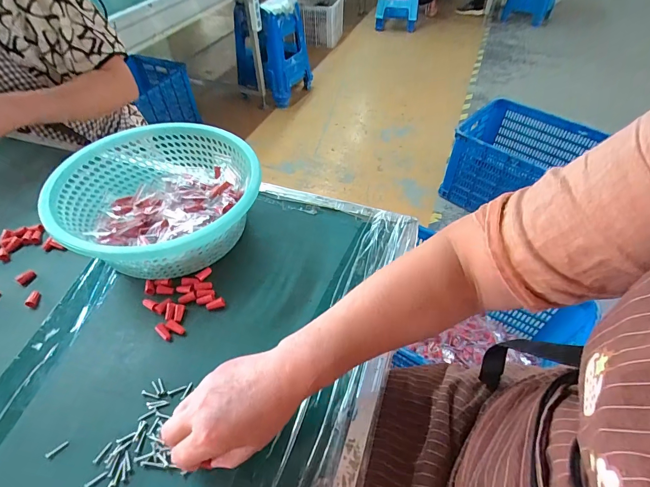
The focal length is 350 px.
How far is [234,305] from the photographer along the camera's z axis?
0.468 m

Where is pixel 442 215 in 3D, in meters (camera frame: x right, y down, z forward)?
(0.558, -0.135, 1.682)

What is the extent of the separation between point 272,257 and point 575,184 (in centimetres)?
37.8

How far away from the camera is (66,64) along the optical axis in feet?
2.350

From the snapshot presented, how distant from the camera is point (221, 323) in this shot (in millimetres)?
451

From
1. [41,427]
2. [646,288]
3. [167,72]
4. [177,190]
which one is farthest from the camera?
[167,72]

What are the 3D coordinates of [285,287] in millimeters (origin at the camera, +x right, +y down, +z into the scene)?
(-54, 60, 485)

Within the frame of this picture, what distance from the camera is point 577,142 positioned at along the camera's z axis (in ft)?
5.207

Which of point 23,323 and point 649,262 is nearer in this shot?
point 649,262

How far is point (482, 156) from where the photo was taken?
5.011 ft

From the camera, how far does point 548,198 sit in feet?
0.876

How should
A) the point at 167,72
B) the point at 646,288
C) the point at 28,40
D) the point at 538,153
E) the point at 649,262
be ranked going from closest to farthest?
1. the point at 646,288
2. the point at 649,262
3. the point at 28,40
4. the point at 538,153
5. the point at 167,72

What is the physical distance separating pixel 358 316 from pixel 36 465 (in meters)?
0.357

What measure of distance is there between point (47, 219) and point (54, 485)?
28.6cm

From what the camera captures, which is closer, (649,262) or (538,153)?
(649,262)

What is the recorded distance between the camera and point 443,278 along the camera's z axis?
32.5 centimetres

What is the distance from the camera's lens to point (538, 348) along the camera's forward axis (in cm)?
37.7

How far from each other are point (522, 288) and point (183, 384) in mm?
363

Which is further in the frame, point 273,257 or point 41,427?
point 273,257

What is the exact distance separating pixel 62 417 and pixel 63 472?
0.182ft

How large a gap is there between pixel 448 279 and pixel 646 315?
0.464ft

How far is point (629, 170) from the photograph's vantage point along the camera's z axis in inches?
8.66

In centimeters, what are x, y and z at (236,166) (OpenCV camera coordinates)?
(-13.9, -12.2, 55.7)
